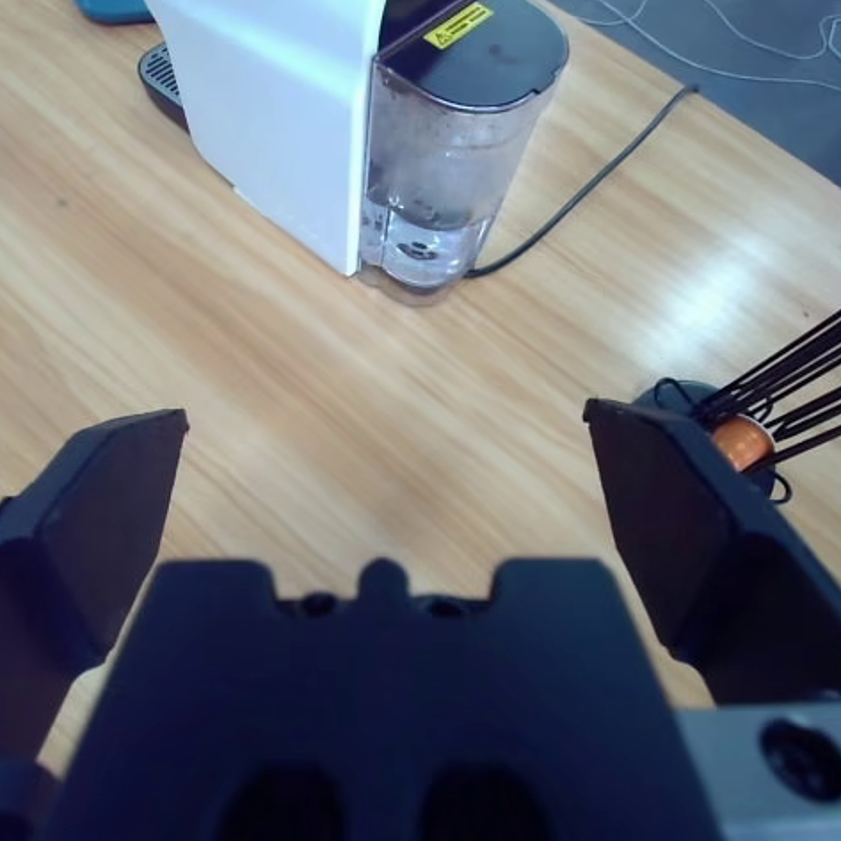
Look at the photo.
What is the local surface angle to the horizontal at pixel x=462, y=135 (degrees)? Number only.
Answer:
84
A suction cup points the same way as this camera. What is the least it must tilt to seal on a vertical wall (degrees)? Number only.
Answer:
66
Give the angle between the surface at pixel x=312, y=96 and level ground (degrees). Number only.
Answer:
89
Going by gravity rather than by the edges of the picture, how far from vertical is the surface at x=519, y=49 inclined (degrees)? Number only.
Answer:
89
